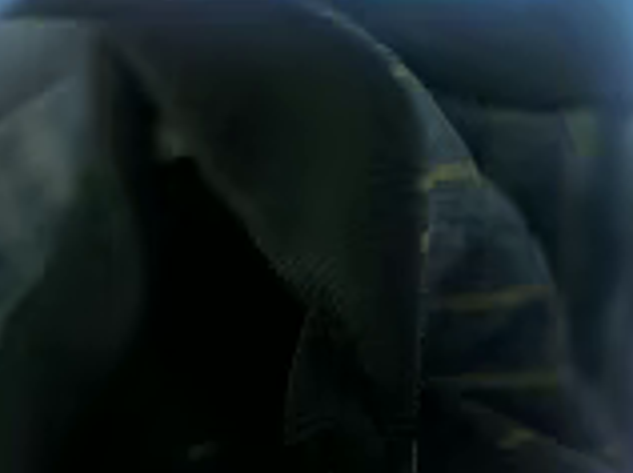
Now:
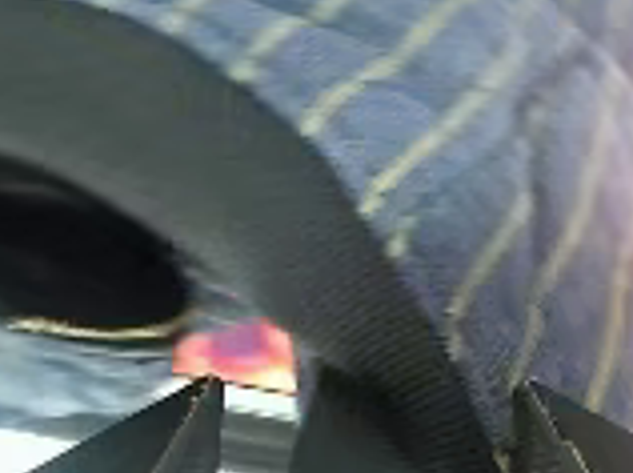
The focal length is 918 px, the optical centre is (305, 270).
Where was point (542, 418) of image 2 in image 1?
on the gripper
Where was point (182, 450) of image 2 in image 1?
on the gripper
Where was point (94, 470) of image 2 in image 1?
on the gripper
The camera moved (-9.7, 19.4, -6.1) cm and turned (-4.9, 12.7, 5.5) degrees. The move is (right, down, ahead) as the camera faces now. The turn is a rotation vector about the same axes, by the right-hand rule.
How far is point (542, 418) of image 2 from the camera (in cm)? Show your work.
Match in image 1: it moves with the camera, so can't triangulate
Estimated depth ≈ 14.6 cm
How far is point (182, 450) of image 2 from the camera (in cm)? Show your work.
Match in image 1: it moves with the camera, so can't triangulate
Estimated depth ≈ 13.7 cm
